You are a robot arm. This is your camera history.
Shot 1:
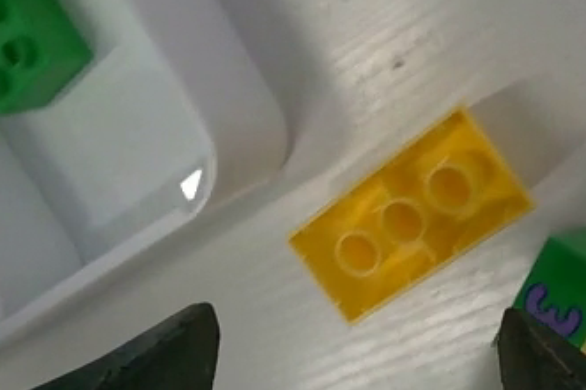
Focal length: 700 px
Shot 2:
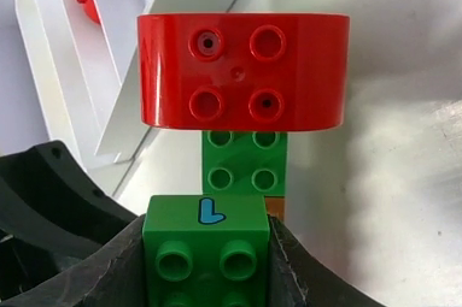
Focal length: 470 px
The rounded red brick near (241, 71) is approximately 32 mm in width.
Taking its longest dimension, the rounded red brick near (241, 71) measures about 60 mm.
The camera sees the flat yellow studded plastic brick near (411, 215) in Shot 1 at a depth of 182 mm.
